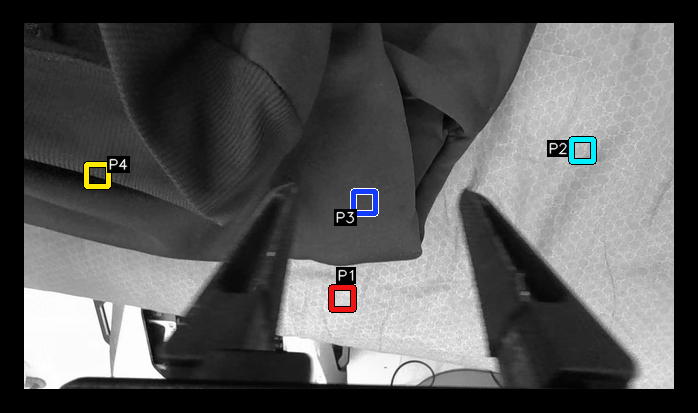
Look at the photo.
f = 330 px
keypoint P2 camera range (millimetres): 228
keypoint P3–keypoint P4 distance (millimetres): 144
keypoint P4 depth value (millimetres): 162
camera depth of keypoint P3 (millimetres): 209
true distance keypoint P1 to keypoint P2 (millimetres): 218
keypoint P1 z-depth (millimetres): 290
